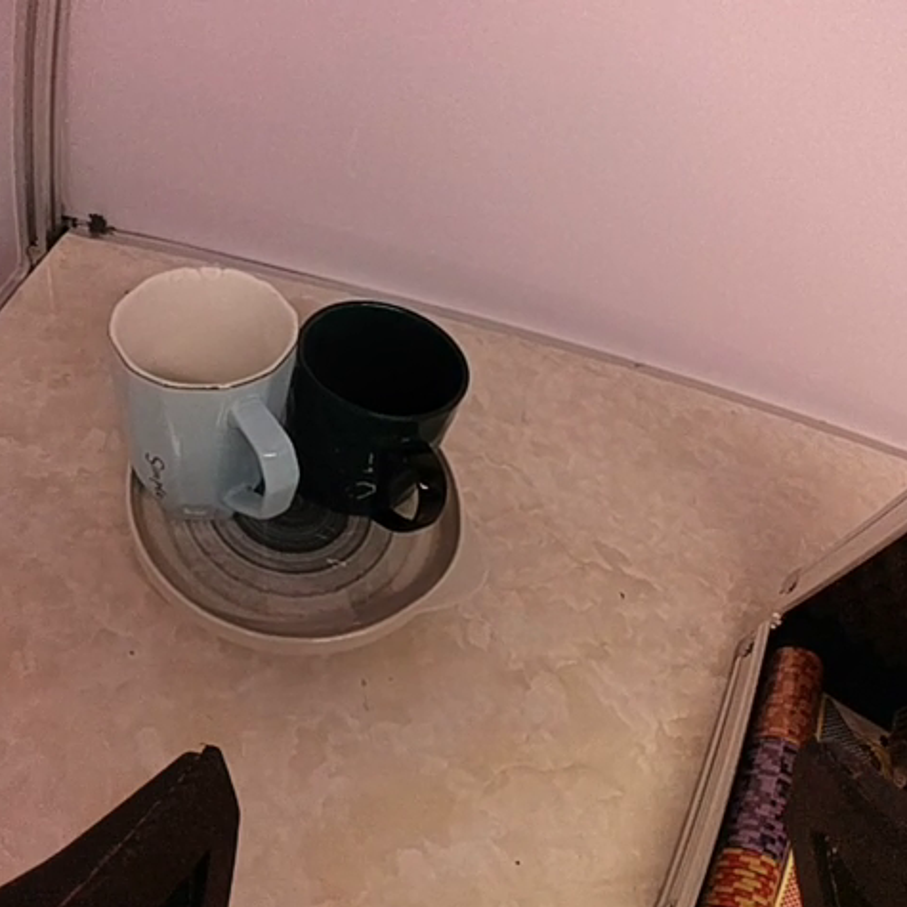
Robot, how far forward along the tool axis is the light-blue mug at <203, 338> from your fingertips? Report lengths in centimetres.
23.0
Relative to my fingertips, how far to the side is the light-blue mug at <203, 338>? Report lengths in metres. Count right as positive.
-0.141
